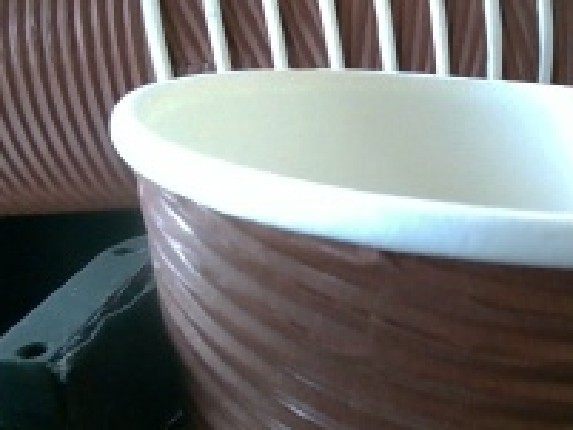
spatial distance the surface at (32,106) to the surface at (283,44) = 0.06m
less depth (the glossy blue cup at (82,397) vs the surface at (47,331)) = no glossy blue cup visible
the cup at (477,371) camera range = 0.05m
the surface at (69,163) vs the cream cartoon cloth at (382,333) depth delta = not in the image
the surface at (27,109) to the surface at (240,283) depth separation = 0.10m
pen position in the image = not in view
